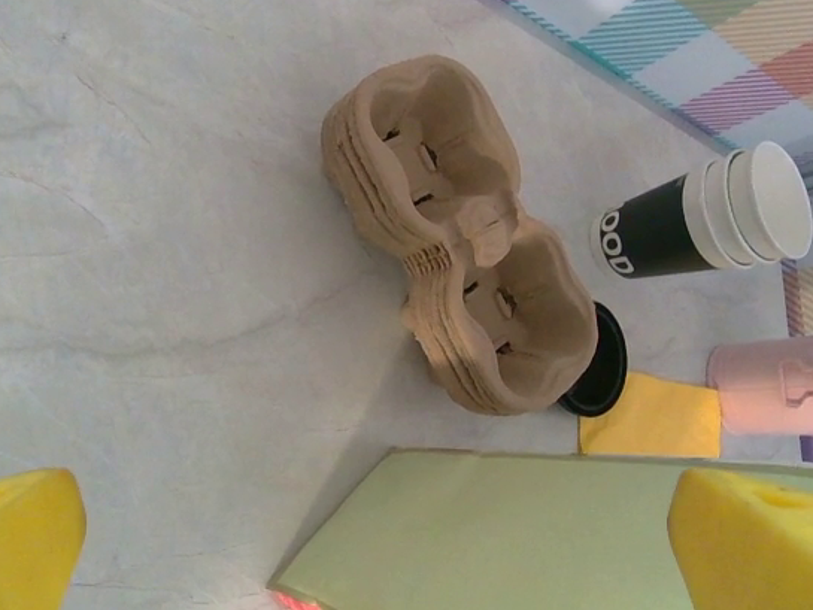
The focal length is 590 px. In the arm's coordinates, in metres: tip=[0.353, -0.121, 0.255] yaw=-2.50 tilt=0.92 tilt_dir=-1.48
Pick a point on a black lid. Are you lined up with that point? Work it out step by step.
Black lid: pixel (594, 394)
Going straight down, the gripper lands at: (101, 473)
Gap right in the image ~ 0.345 m
Gap up in the image ~ 0.052 m
Image right, in the arm's axes = (cos(yaw), sin(yaw)) = (cos(-2.50), sin(-2.50)) = (-0.801, -0.598)
Image up, in the arm's axes = (-sin(yaw), cos(yaw)) = (0.598, -0.801)
Move = gap right * image right + gap up * image up = 0.345 * (-0.801, -0.598) + 0.052 * (0.598, -0.801) = (-0.245, -0.248) m
Target = tip + move = (0.353, -0.121) + (-0.245, -0.248) = (0.108, -0.369) m
Length of the move = sqrt((-0.245)**2 + (-0.248)**2) = 0.349 m
Lined up (within 0.02 m)? 0.349 >= 0.02, so no
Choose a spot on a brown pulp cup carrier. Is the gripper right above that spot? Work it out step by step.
Brown pulp cup carrier: pixel (421, 160)
Going straight down, the gripper lands at: (101, 473)
Gap right in the image ~ 0.160 m
Gap up in the image ~ 0.190 m
Image right, in the arm's axes = (cos(yaw), sin(yaw)) = (cos(-2.50), sin(-2.50)) = (-0.801, -0.598)
Image up, in the arm's axes = (-sin(yaw), cos(yaw)) = (0.598, -0.801)
Move = gap right * image right + gap up * image up = 0.160 * (-0.801, -0.598) + 0.190 * (0.598, -0.801) = (-0.015, -0.248) m
Target = tip + move = (0.353, -0.121) + (-0.015, -0.248) = (0.338, -0.369) m
Length of the move = sqrt((-0.015)**2 + (-0.248)**2) = 0.248 m
Lined up (within 0.02 m)? 0.248 >= 0.02, so no
